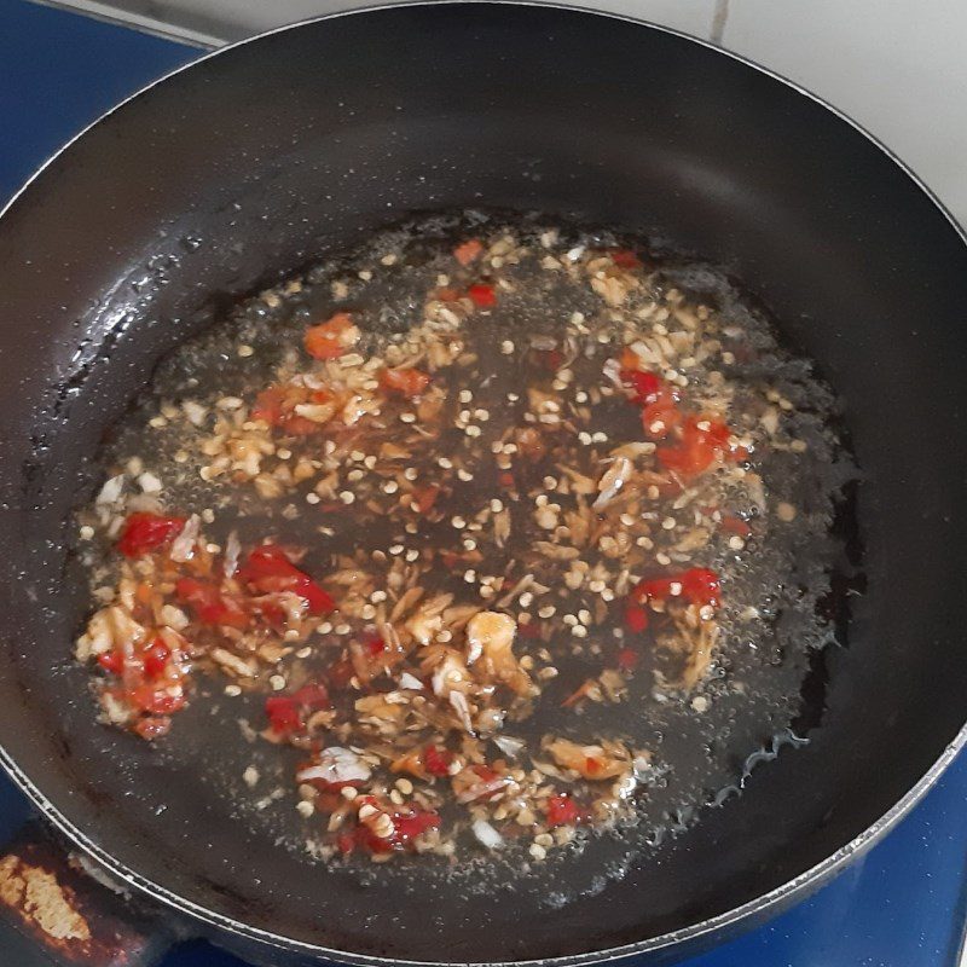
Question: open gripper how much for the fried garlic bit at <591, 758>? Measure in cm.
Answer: 0.7 cm

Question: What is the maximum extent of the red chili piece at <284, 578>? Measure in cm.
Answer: 2.4 cm

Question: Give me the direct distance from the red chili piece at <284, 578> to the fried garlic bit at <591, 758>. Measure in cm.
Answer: 8.4 cm

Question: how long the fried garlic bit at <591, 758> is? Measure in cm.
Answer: 1.9 cm

